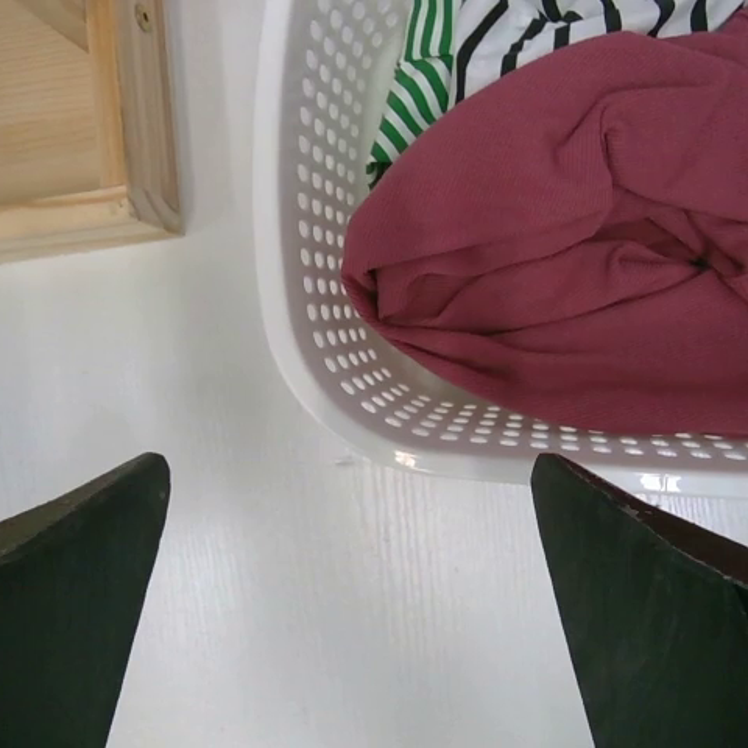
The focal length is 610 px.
Distance the end effector must still advance to draw level with the white basket at <328, 50>? I need it in centimetres. Round it.
18 centimetres
Is the white basket at <328, 50> rightward of where the gripper currently is?
no
